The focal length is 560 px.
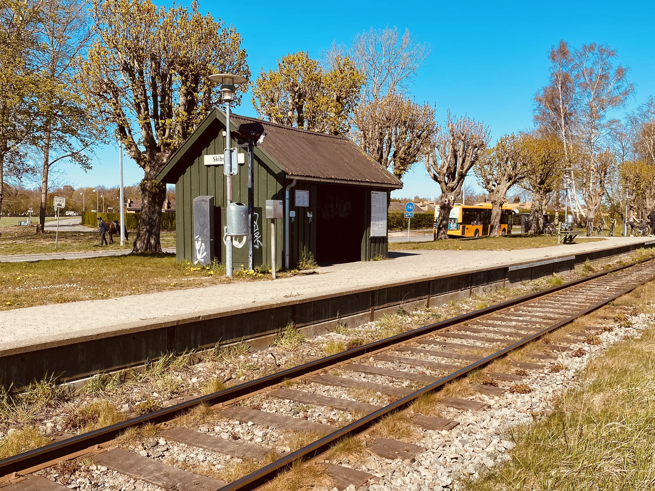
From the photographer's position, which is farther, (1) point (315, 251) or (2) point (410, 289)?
(1) point (315, 251)

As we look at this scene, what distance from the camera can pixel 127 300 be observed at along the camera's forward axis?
416 inches

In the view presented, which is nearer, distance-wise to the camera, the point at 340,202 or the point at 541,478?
the point at 541,478

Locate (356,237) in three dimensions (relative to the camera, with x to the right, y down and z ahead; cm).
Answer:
(108, -27, 2036)

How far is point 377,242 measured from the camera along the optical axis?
20424 mm

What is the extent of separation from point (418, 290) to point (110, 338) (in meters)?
7.02

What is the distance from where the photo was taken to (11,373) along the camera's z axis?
572 cm

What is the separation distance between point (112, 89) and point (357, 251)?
11.5 metres

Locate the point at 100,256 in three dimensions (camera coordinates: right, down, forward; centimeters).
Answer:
(-901, 46, 2263)

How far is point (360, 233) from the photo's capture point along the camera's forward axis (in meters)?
20.2

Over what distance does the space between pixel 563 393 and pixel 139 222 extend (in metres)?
20.5

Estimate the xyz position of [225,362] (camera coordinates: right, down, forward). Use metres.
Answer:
(-1.37, 1.58, 7.52)

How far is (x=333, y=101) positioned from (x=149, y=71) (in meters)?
13.2

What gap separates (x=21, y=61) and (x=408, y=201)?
24112 millimetres

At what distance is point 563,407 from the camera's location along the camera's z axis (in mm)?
5241

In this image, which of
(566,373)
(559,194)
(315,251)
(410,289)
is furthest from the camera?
(559,194)

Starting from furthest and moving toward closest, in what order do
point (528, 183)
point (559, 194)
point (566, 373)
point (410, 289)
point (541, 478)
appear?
point (559, 194)
point (528, 183)
point (410, 289)
point (566, 373)
point (541, 478)

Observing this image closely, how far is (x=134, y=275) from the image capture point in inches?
585

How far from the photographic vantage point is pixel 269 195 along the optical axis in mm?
15709

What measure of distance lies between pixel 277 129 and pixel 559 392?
14.4 metres

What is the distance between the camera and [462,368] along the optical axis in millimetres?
6709

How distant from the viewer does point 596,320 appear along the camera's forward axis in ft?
33.5

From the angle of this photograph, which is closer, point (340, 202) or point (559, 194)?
point (340, 202)
